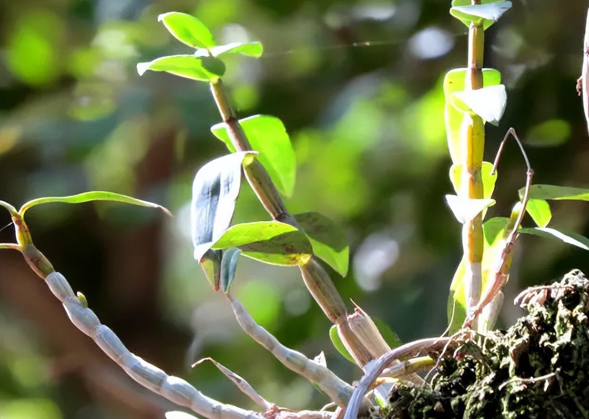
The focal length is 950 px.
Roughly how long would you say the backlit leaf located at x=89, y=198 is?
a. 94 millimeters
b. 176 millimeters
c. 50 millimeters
c. 50 millimeters
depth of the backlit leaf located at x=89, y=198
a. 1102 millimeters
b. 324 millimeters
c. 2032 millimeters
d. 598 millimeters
b. 324 millimeters
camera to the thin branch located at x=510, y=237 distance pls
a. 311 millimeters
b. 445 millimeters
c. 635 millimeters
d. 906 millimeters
a. 311 millimeters
